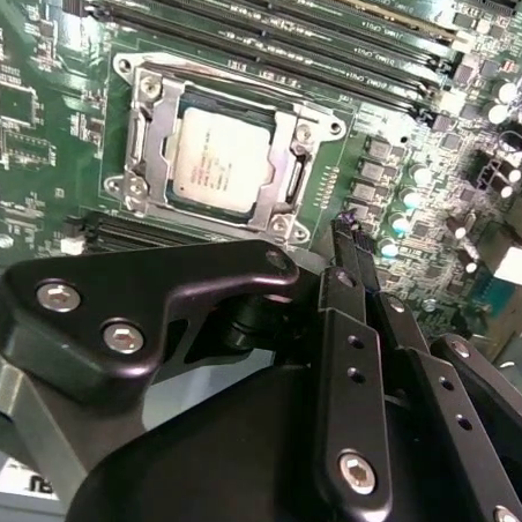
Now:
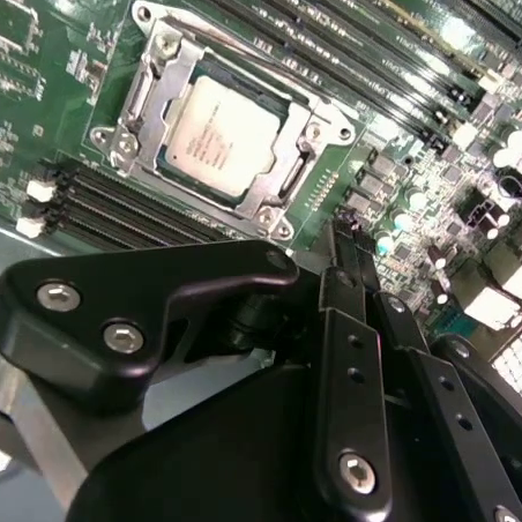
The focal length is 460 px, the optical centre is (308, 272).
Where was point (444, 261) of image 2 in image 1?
[463, 230]
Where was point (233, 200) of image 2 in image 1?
[245, 216]
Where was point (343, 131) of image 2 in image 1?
[333, 126]
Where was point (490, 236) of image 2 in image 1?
[504, 194]
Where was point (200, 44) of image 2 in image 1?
[179, 79]
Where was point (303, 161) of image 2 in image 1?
[301, 164]
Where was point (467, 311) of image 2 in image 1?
[497, 275]
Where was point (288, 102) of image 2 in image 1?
[273, 112]
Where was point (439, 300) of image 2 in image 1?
[468, 270]
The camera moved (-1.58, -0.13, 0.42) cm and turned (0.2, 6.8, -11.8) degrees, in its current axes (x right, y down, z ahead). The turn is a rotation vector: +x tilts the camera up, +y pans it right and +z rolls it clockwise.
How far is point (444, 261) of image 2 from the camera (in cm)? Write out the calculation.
Match in image 1: (463, 230)
Lens distortion: small
Without the rotation = (463, 230) rotated by (-0.2, -6.8, 11.8) degrees = (410, 259)
Parallax in x = 410 - 444 = -34 px
Pixels from centre = 410 - 308 = 102 px
Depth = (focal length * move right - pixels from centre * move ahead) / parallax = (460 * (-1.58) - 102 * 0.42) / (-34) = (-726.8 - 42.84) / (-34) = -769.64 / (-34) = 22.6 cm
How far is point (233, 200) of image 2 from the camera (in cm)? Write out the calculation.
Match in image 1: (245, 216)
Lens distortion: small
Without the rotation = (245, 216) rotated by (-0.2, -6.8, 11.8) degrees = (202, 199)
Parallax in x = 202 - 233 = -31 px
Pixels from centre = 202 - 308 = -106 px
Depth = (focal length * move right - pixels from centre * move ahead) / parallax = (460 * (-1.58) - (-106) * 0.42) / (-31) = (-726.8 - (-44.52)) / (-31) = -682.28 / (-31) = 22.0 cm
